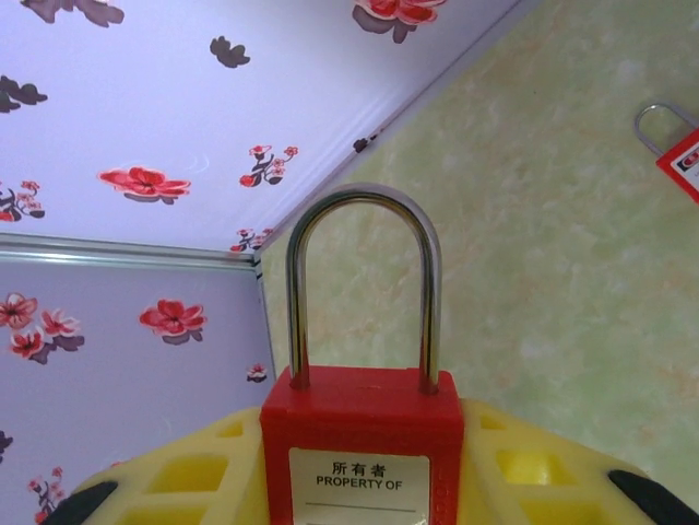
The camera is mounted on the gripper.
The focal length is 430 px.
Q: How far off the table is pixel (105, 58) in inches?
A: Its height is 12.7 inches.
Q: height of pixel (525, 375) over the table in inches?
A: Its height is 0.0 inches.
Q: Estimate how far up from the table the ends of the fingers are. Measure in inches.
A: The tips are 12.5 inches up.
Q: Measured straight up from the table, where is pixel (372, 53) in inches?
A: Its height is 3.2 inches.
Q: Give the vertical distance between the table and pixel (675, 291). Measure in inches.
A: Its height is 0.0 inches.
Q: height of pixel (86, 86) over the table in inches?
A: Its height is 13.1 inches.
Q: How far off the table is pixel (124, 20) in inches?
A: It's 12.4 inches up.
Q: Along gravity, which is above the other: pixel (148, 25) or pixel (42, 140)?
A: Pixel (42, 140) is higher.
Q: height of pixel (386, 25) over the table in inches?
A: It's 3.6 inches up.
